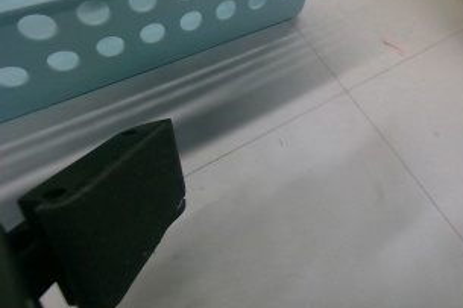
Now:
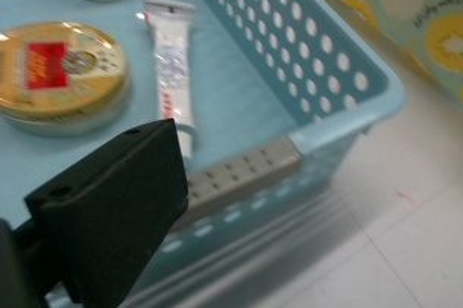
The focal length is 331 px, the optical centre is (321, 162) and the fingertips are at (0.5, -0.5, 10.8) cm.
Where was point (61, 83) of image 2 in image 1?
out of view
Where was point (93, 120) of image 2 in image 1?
out of view
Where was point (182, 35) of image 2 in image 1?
out of view
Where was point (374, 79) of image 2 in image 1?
out of view
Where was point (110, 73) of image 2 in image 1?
out of view
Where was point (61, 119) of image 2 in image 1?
out of view
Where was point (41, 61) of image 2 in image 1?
out of view
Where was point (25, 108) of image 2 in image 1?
out of view
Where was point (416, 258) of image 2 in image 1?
[402, 113]
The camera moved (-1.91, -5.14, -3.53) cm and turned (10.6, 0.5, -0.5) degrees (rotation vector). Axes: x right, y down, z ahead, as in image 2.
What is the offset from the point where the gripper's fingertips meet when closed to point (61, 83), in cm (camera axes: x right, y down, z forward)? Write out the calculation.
Same point in image 1: out of view, so can't triangulate
Depth ≈ 17.4 cm
Right of the camera ≈ -13.9 cm
Down from the camera ≈ -4.2 cm
From the fingertips = (right, down, depth) - fingertips = (-13.9, -4.2, 17.4) - (0.5, -0.5, 10.8) = (-14.4, -3.7, 6.6) cm
Would closing now pinch that exact spot? no
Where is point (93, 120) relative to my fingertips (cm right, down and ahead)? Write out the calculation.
Same point in image 1: out of view, so can't triangulate
Depth ≈ 18.2 cm
Right of the camera ≈ -12.7 cm
Down from the camera ≈ -2.3 cm
From the fingertips = (right, down, depth) - fingertips = (-12.7, -2.3, 18.2) - (0.5, -0.5, 10.8) = (-13.2, -1.8, 7.4) cm
Would closing now pinch that exact spot? no
